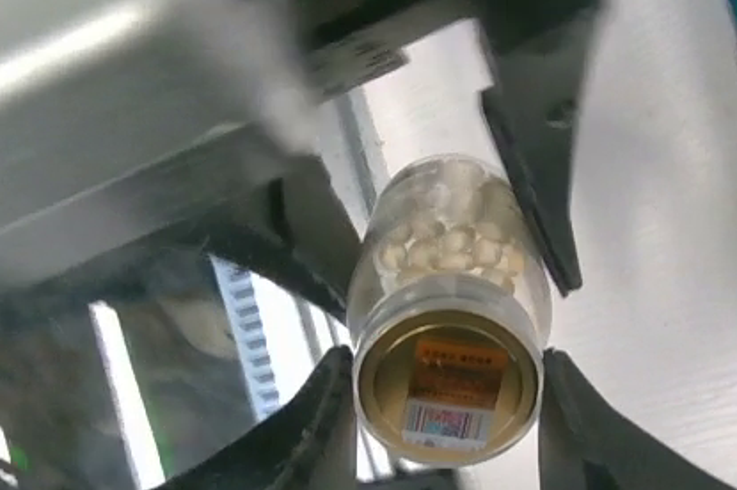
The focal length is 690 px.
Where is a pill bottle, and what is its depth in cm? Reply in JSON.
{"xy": [448, 299], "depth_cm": 13.6}
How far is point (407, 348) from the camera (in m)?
0.136
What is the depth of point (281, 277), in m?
0.167
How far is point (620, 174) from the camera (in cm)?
33.3
